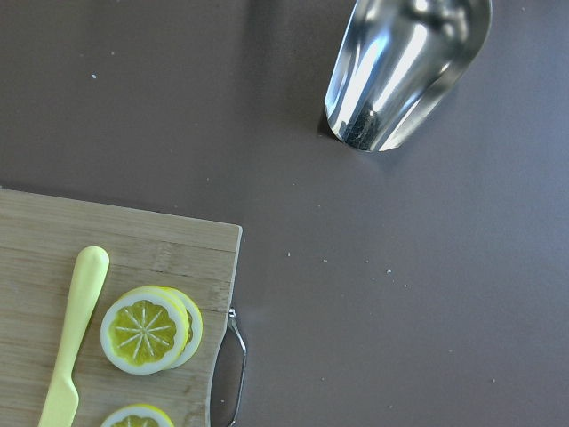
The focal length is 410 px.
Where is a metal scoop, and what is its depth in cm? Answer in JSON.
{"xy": [404, 71], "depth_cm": 31.5}
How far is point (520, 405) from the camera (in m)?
0.330
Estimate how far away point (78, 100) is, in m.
0.320
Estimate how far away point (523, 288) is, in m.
0.333
